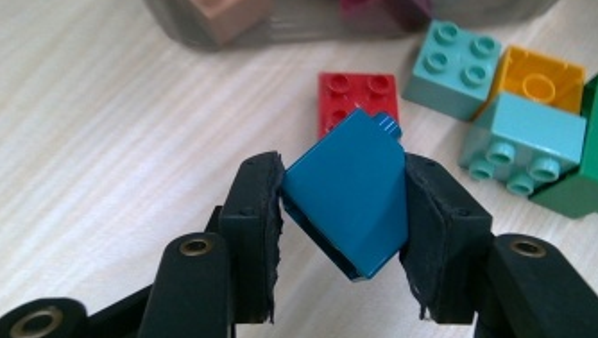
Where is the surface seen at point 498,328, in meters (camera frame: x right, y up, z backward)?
(0.036, -0.029, -0.069)

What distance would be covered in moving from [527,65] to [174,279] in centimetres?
16.6

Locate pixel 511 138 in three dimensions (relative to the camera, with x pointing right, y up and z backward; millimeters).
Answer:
(75, 11, -136)

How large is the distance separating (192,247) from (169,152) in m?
0.10

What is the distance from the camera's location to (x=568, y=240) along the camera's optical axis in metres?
0.15

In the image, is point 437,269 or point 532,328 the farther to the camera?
point 437,269

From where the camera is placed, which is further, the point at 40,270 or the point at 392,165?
the point at 40,270

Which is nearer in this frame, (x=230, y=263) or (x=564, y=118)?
(x=230, y=263)

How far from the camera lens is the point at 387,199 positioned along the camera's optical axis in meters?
0.10

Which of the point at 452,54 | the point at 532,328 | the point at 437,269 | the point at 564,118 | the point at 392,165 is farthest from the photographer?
the point at 452,54

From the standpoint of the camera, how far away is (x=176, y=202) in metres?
0.16

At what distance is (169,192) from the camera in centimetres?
16.1

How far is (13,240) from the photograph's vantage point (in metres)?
0.15

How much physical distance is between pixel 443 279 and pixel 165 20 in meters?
0.15

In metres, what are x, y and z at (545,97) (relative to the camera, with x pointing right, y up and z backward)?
(0.102, 0.030, -0.158)

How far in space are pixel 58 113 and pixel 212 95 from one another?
0.07 meters

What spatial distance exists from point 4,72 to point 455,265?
0.21m

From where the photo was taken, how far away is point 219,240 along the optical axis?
0.07 meters

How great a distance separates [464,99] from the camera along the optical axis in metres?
0.16

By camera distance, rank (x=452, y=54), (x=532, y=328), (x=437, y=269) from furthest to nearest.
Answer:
1. (x=452, y=54)
2. (x=437, y=269)
3. (x=532, y=328)

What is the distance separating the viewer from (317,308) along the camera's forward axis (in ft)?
0.47

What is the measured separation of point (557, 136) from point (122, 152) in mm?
171

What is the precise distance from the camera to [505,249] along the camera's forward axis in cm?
6.9
